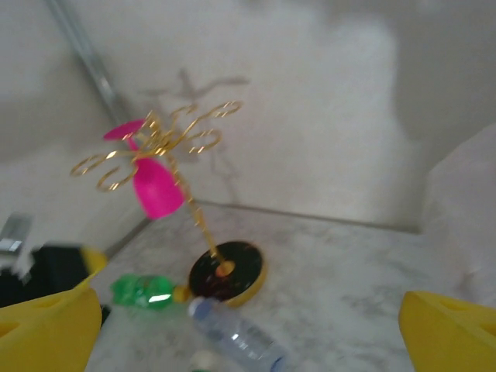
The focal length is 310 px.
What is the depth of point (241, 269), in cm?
56.7
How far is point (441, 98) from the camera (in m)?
0.401
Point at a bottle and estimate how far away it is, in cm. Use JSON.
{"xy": [235, 335], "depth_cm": 42.8}
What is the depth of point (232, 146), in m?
0.660
